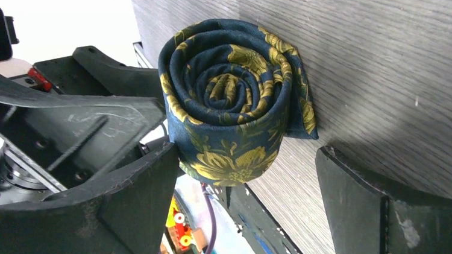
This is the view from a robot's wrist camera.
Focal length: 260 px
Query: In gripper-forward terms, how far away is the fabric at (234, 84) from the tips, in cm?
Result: About 2.5 centimeters
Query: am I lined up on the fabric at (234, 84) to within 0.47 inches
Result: No
